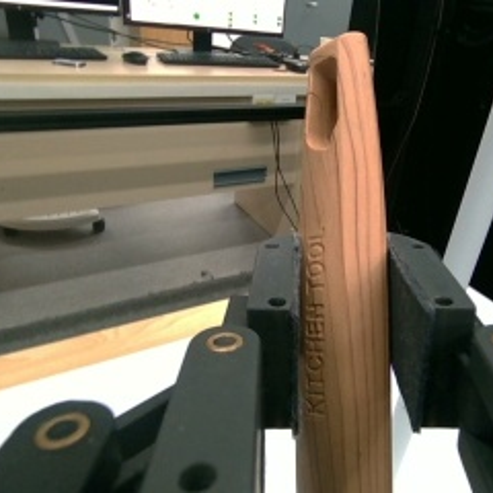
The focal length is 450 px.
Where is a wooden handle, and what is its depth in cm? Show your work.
Position in the image: (344, 434)
Edges: (303, 264), (385, 262)
Apparent size = √((385 - 303)² + (264 - 262)²) = 82 px
Physical size ≈ 1.7 cm
Distance = focal length × physical size / apparent size = 450 × 1.7 / 82 = 9.3 cm
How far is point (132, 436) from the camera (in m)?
0.064
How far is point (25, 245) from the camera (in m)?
1.830
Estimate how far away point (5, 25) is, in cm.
162.4
